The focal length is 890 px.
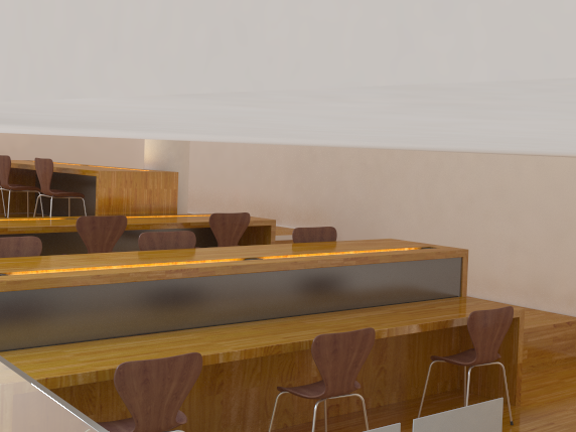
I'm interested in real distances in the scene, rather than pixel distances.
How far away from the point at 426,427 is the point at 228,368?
1.95m

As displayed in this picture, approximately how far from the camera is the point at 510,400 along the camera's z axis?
553cm

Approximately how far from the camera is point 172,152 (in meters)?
8.61

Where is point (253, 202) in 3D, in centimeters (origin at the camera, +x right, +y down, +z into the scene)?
(-39, -15, 1034)

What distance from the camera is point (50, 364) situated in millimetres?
3870

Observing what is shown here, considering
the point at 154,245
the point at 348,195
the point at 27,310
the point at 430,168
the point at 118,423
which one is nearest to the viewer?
the point at 118,423

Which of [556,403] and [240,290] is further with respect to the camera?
[556,403]

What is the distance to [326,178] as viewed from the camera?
9.28 metres

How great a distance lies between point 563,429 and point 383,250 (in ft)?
5.11

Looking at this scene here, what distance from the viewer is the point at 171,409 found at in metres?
3.72

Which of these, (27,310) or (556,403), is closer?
(27,310)

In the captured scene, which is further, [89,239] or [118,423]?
[89,239]

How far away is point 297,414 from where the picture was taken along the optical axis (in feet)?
16.6

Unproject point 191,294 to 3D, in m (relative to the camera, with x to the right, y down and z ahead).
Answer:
(-0.49, 0.40, 4.65)

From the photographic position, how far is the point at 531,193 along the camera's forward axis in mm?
7187

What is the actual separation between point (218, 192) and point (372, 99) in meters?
10.8

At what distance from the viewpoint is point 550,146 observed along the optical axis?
82 centimetres

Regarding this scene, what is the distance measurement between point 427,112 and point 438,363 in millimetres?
5654

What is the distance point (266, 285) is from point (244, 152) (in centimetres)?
567

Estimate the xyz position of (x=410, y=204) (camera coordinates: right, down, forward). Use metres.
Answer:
(1.15, -0.10, 8.31)

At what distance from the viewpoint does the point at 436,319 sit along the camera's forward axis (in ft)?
16.5

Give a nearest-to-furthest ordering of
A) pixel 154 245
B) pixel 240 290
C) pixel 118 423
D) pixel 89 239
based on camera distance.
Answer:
pixel 118 423 → pixel 240 290 → pixel 154 245 → pixel 89 239

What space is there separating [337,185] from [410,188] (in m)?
1.05
